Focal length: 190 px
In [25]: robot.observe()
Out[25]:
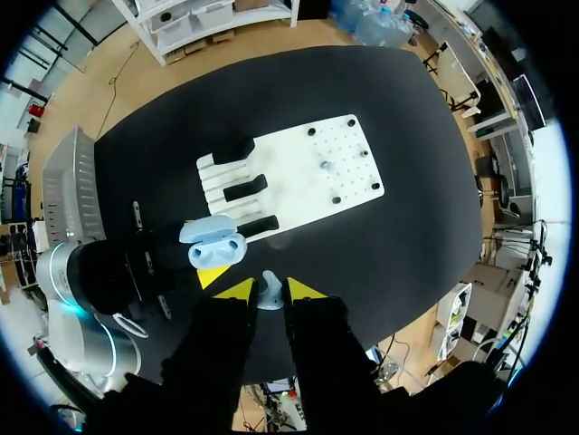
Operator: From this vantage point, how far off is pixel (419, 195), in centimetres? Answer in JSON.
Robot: {"value_cm": 31.5}
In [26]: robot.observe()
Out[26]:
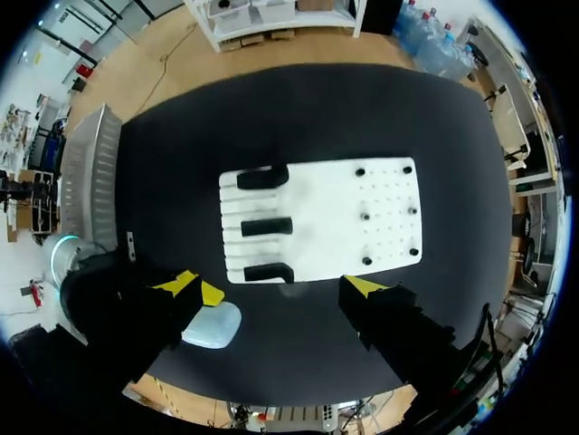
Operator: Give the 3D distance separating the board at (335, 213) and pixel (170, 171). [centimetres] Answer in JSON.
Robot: {"value_cm": 26.9}
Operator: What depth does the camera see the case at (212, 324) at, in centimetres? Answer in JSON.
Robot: {"value_cm": 11.2}
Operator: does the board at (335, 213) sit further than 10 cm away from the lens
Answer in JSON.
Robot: {"value": true}
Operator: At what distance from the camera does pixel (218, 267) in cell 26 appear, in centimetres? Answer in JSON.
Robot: {"value_cm": 26.9}
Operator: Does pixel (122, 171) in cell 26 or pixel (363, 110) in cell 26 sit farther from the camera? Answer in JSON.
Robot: {"value": "pixel (122, 171) in cell 26"}
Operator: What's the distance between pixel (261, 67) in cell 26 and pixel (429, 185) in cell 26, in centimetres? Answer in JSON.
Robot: {"value_cm": 130.8}
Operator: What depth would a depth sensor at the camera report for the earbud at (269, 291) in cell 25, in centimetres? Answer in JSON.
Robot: {"value_cm": 10.1}
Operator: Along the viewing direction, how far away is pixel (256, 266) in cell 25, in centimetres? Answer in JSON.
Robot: {"value_cm": 30.4}
